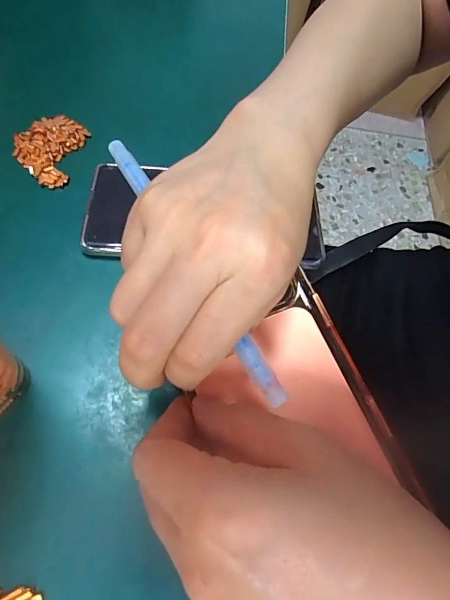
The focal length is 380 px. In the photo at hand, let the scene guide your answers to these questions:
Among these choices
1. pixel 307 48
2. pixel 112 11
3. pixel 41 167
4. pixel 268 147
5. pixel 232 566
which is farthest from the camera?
pixel 112 11

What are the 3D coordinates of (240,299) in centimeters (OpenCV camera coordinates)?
(0.5, -0.1, 13.7)

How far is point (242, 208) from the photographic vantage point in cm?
14.3

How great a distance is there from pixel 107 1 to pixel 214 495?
502mm

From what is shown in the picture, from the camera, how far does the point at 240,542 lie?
11.7 centimetres

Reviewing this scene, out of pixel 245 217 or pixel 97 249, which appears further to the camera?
pixel 97 249

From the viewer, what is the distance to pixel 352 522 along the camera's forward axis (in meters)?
0.12

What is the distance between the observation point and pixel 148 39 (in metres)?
0.49

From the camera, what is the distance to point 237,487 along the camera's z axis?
123 mm

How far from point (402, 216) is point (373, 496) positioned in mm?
1406

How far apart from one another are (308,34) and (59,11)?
1.162 ft

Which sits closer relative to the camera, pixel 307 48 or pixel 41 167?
pixel 307 48

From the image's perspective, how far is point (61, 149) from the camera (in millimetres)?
272

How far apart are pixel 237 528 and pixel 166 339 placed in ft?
0.20

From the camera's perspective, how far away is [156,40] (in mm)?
496

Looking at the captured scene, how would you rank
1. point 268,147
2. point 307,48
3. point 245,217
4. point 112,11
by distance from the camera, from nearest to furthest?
point 245,217 < point 268,147 < point 307,48 < point 112,11

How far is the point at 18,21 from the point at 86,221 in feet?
1.26

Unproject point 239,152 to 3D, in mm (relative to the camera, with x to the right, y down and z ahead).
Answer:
(6, -67, 166)

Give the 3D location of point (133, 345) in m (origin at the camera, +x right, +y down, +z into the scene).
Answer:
(-0.033, 0.016, 0.134)

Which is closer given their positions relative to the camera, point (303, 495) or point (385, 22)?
point (303, 495)

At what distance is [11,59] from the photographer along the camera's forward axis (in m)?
0.48

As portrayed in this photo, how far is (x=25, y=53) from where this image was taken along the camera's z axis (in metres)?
0.47

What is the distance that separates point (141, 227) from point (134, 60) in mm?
502
